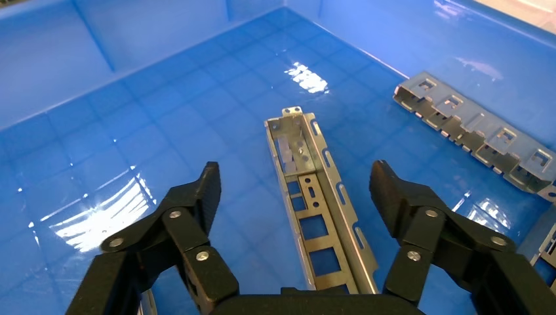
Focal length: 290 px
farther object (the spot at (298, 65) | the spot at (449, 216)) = The spot at (298, 65)
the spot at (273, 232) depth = 168 millimetres
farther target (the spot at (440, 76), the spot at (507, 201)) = The spot at (440, 76)
